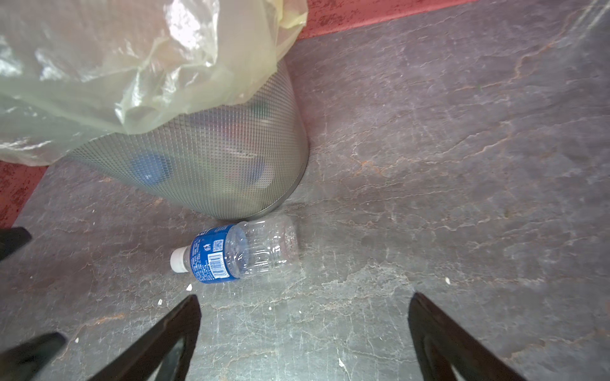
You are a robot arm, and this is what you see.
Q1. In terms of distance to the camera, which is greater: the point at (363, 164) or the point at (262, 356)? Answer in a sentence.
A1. Of the point at (363, 164) and the point at (262, 356), the more distant from the viewpoint is the point at (363, 164).

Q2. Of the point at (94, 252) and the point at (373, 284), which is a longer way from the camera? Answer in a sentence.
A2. Given the point at (94, 252) and the point at (373, 284), the farther one from the lens is the point at (94, 252).

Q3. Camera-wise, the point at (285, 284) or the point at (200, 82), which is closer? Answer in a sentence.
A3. Comparing the point at (285, 284) and the point at (200, 82), the smaller distance from the camera belongs to the point at (200, 82).

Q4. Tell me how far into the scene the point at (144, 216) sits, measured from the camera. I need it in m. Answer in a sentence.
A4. The distance between the lens and the point at (144, 216) is 0.379 m.

